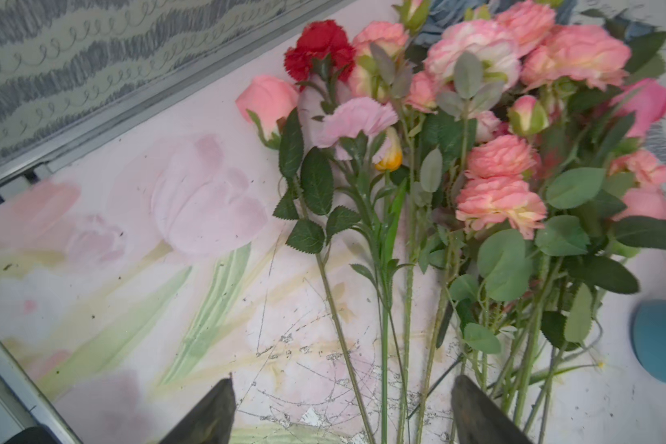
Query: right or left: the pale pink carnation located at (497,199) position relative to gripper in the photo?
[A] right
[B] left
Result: A
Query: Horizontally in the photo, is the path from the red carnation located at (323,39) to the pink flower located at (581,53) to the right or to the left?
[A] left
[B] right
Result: B
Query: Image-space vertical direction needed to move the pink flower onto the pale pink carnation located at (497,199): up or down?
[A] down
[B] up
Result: A
